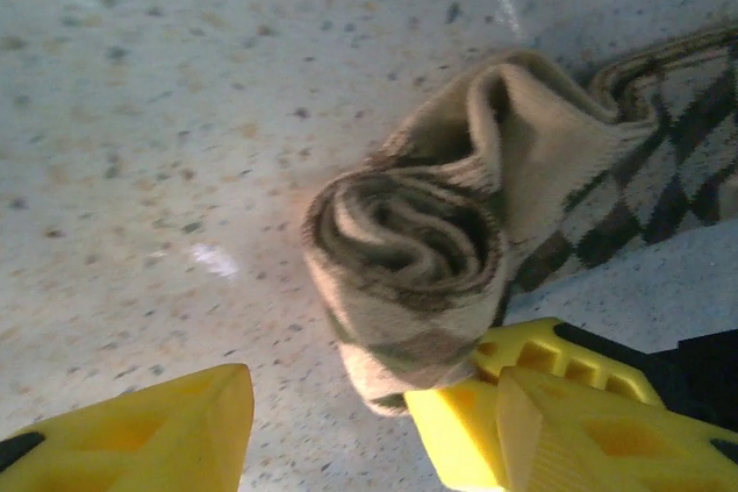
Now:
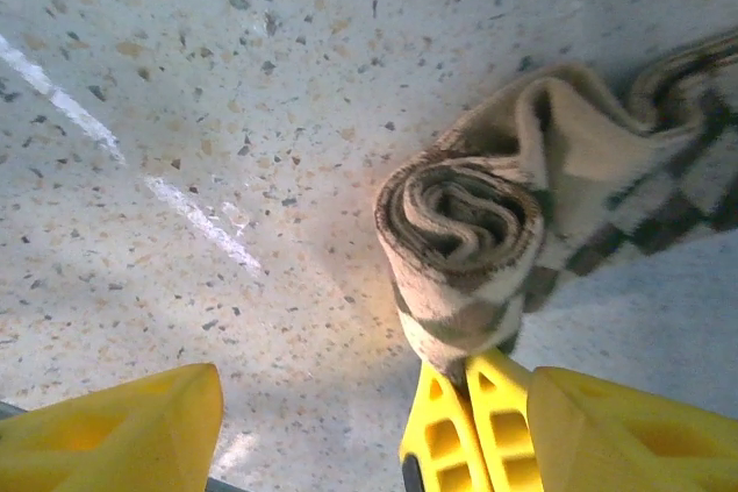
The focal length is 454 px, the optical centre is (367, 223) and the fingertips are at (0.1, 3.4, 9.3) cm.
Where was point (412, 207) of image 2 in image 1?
[349, 220]
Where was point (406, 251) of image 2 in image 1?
[343, 269]
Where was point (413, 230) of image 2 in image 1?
[349, 246]
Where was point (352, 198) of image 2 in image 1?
[272, 209]
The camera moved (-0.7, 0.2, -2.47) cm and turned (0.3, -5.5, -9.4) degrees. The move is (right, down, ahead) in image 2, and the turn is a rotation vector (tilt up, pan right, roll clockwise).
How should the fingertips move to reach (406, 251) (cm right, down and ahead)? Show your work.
Match in image 1: (343, 269)
Lens distortion: small
Corrected for the turn = (343, 269) rotated by (-0.3, 5.5, 9.4) degrees = (379, 270)
Parallax in x = 379 - 406 = -27 px
Pixels from centre = 379 - 367 = 12 px
Depth = (focal length * move right - pixels from centre * move ahead) / parallax = (454 * (-0.7) - 12 * (-2.47)) / (-27) = (-317.8 - (-29.64)) / (-27) = -288.16 / (-27) = 10.7 cm
Right of the camera = (x - centre x) * depth / focal length = (406 - 367) * 10.7 / 454 = 0.9 cm
Down from the camera = (y - centre y) * depth / focal length = (251 - 223) * 10.7 / 454 = 0.7 cm
Offset = (right, down, depth) - fingertips = (0.9, 0.7, 10.7) - (0.1, 3.4, 9.3) = (0.8, -2.7, 1.4) cm
Between the fingers? no
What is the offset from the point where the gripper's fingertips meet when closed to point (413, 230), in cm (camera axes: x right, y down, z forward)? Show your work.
Match in image 1: (349, 246)
Lens distortion: small
Corrected for the turn = (349, 246) rotated by (-0.3, 5.5, 9.4) degrees = (389, 249)
Parallax in x = 389 - 413 = -24 px
Pixels from centre = 389 - 367 = 22 px
Depth = (focal length * move right - pixels from centre * move ahead) / parallax = (454 * (-0.7) - 22 * (-2.47)) / (-24) = (-317.8 - (-54.34)) / (-24) = -263.46 / (-24) = 11.0 cm
Right of the camera = (x - centre x) * depth / focal length = (413 - 367) * 11.0 / 454 = 1.1 cm
Down from the camera = (y - centre y) * depth / focal length = (230 - 223) * 11.0 / 454 = 0.2 cm
Offset = (right, down, depth) - fingertips = (1.1, 0.2, 11.0) - (0.1, 3.4, 9.3) = (1.0, -3.2, 1.7) cm
Between the fingers? no
